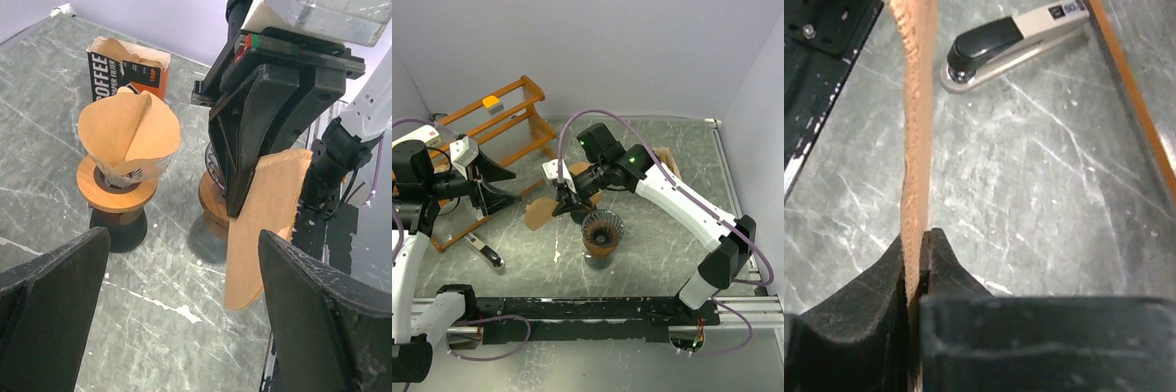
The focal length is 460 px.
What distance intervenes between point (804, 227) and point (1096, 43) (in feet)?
1.103

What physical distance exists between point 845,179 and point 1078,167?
219 millimetres

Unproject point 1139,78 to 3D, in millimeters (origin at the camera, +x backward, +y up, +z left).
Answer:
(-466, 118, -158)

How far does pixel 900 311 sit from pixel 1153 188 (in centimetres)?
41.0

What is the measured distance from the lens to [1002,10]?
46.1 centimetres

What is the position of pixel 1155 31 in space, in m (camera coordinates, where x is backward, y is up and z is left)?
(-0.478, 0.169, -0.180)

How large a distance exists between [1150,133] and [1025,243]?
0.154m

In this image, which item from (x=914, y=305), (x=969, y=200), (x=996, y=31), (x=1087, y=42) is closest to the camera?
(x=914, y=305)

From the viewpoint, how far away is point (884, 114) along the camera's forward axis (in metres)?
0.425

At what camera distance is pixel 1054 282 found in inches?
16.52

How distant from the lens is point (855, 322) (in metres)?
0.073

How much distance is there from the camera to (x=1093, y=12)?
47.2 cm

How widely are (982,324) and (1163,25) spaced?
520mm

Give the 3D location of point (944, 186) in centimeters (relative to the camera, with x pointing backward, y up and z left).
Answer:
(-42.0, 0.9, 3.4)

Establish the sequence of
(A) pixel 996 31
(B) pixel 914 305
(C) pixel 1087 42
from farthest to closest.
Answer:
(C) pixel 1087 42 > (A) pixel 996 31 > (B) pixel 914 305

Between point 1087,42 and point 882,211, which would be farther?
point 1087,42

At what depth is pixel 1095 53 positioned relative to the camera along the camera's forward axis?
46.5 centimetres

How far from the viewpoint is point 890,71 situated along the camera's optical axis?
43.3cm

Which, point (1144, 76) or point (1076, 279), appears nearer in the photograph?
point (1076, 279)

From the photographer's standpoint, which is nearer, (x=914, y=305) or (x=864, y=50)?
(x=914, y=305)

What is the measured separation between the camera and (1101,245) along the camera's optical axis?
0.432 metres

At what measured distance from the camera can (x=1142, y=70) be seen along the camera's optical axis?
46.8 centimetres

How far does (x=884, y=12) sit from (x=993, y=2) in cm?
11.1
